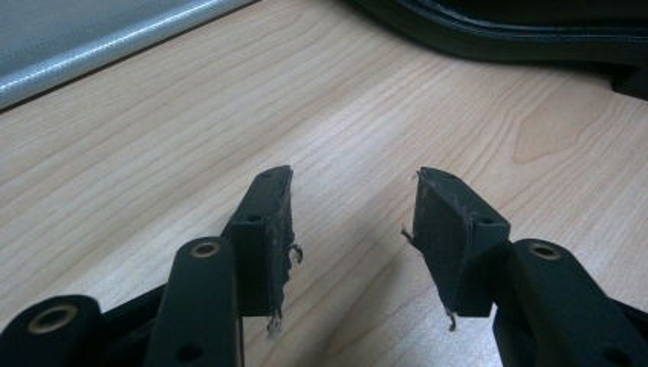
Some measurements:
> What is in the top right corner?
It is a dark, curved object with a smooth edge, only partly in view.
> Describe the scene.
A black two-fingered gripper is held open over a light wood-grain surface, with nothing between its fingers. The finger pads look worn, with frayed bits hanging off them. A greyish item with a shiny edge and a dark curved object are partly visible at the top.
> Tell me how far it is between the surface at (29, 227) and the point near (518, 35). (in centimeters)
21.4cm
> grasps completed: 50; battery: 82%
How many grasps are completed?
50 grasps
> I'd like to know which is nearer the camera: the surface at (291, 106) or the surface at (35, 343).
The surface at (35, 343)
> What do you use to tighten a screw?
A screwdriver
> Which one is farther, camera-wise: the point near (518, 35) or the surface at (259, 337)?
The point near (518, 35)
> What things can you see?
I can see two black gripper fingers, a light wood-grain surface, a greyish item with a shiny edge and a dark curved object.
